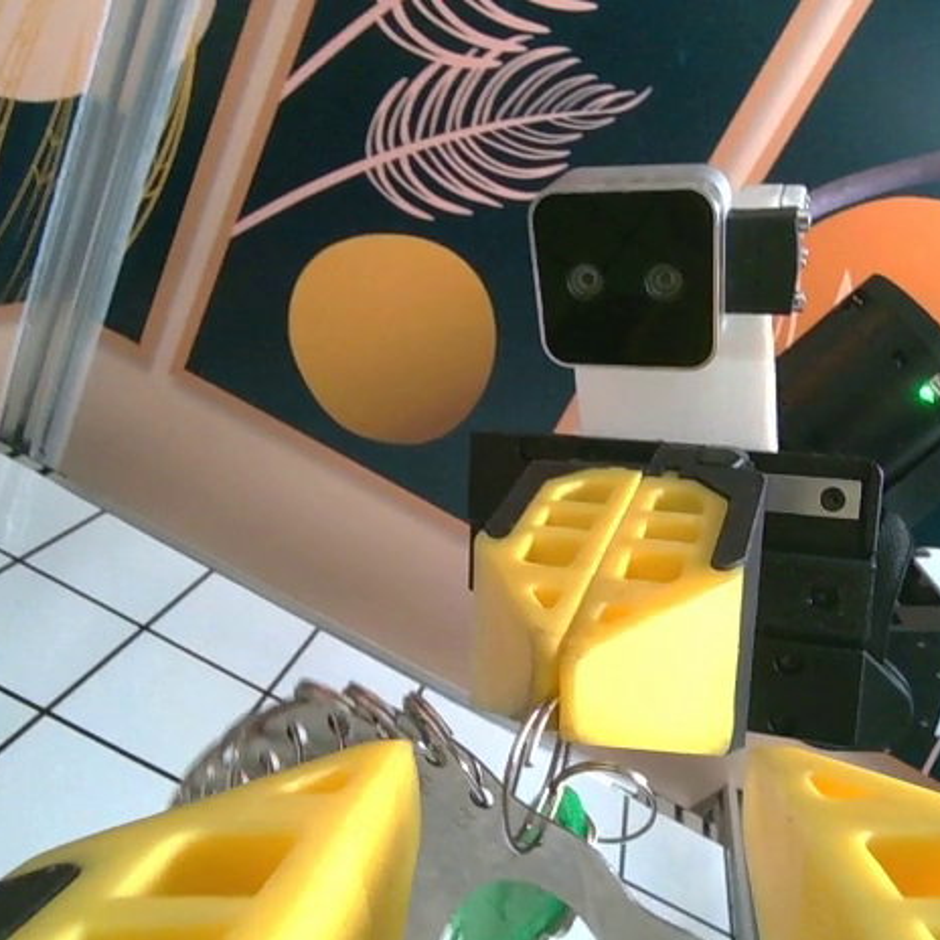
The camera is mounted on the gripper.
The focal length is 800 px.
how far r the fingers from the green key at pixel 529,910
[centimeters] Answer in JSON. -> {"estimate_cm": 5.2}
